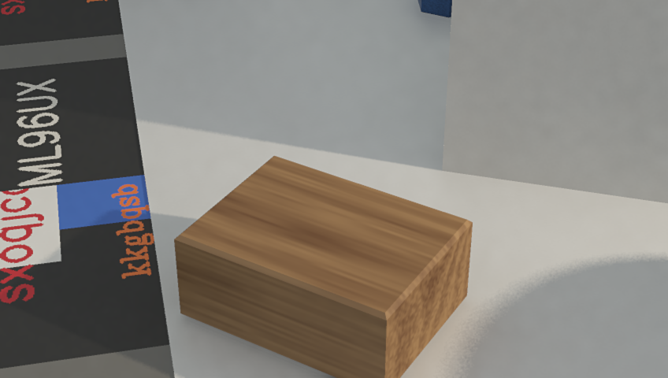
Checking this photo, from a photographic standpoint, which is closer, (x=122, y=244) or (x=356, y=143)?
(x=122, y=244)

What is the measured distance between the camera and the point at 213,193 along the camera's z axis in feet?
1.191

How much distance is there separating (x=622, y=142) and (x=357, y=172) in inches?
3.07

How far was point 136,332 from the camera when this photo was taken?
31.3 centimetres

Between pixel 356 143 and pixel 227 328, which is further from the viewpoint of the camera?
pixel 356 143

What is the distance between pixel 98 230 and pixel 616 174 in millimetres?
149

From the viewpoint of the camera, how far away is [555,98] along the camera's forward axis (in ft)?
1.148

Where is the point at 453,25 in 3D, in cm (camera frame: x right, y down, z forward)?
(3.3, -4.6, 34.6)

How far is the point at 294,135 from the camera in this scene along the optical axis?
0.390 m

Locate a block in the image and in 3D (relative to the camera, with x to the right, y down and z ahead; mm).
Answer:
(324,270), at (-2, 19, 291)

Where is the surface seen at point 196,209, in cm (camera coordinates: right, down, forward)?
(-3.9, 0.6, 35.6)

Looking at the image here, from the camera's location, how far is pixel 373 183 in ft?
1.205

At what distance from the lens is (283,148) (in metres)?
0.384

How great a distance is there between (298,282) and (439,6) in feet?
0.648

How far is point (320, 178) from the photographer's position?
1.061 feet

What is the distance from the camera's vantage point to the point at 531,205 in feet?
1.175

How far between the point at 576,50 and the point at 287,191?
90mm

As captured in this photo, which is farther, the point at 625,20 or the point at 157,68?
the point at 157,68
